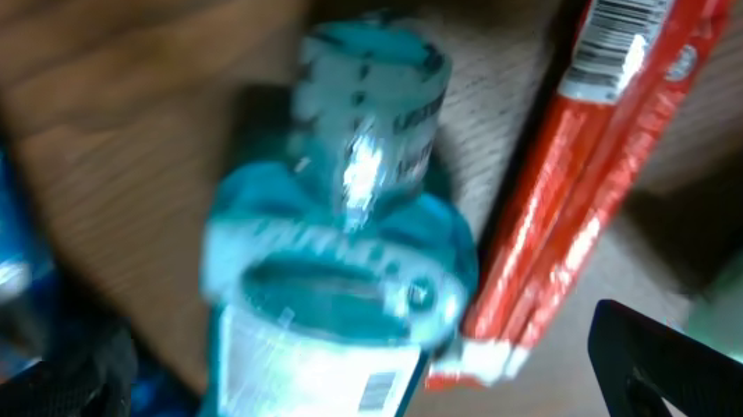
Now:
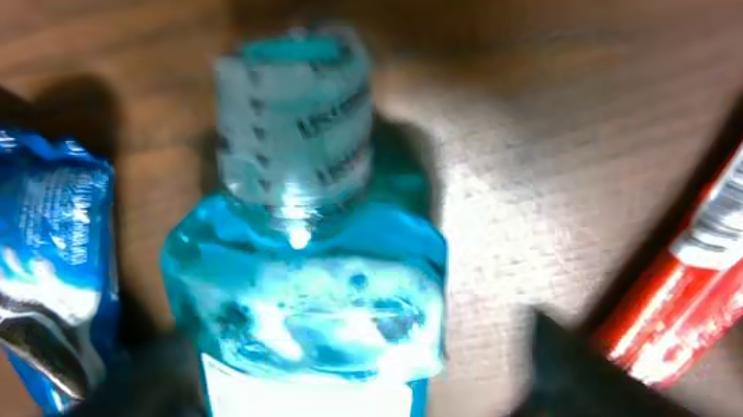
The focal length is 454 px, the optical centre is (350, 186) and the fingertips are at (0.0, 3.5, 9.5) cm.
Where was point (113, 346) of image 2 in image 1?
[57, 314]
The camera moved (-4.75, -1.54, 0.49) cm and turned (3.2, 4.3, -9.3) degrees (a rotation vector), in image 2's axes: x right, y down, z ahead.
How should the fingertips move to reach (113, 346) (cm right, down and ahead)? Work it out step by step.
In image 1: (57, 314)
Lens distortion: small
With the camera's turn undone = (57, 314) rotated by (-3.2, -4.3, 9.3) degrees = (-19, 294)
Disparity in x = -19 − 113 = -132 px
Pixels from centre = -19 − 350 = -369 px
Depth = (focal length × move right − pixels from centre × move ahead) ÷ disparity = (454 × (-4.75) − (-369) × 0.49) ÷ (-132) = (-2156.5 − (-180.81)) ÷ (-132) = -1975.69 ÷ (-132) = 15.0 cm
Right of the camera = (x − centre x) × depth ÷ focal length = (113 − 350) × 15.0 ÷ 454 = -7.8 cm
Down from the camera = (y − centre y) × depth ÷ focal length = (346 − 186) × 15.0 ÷ 454 = 5.3 cm
From the fingertips = (right, down, depth) − fingertips = (-7.8, 5.3, 15.0) − (0.0, 3.5, 9.5) = (-7.8, 1.8, 5.5) cm
Between the fingers? no
